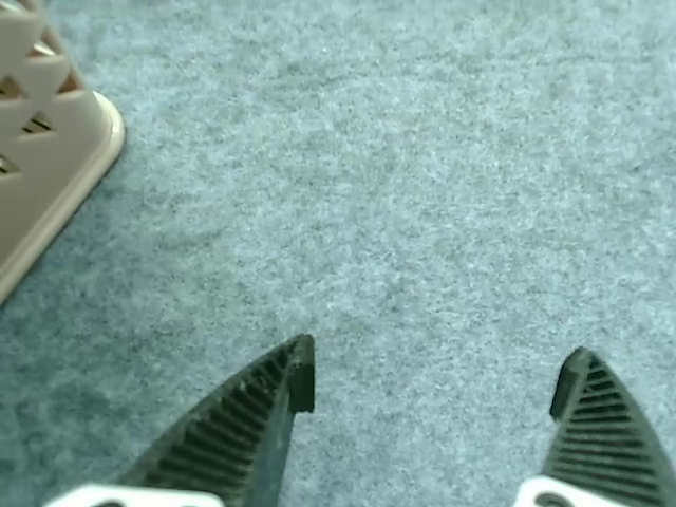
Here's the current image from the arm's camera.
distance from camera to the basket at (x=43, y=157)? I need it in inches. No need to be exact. ~6 inches
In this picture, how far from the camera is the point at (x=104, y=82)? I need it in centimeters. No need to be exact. ~18 centimeters
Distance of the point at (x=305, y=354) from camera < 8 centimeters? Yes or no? No
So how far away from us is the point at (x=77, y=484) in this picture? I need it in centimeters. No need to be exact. ~14 centimeters
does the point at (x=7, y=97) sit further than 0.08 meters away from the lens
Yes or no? Yes
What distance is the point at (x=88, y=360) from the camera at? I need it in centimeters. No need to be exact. ~15 centimeters
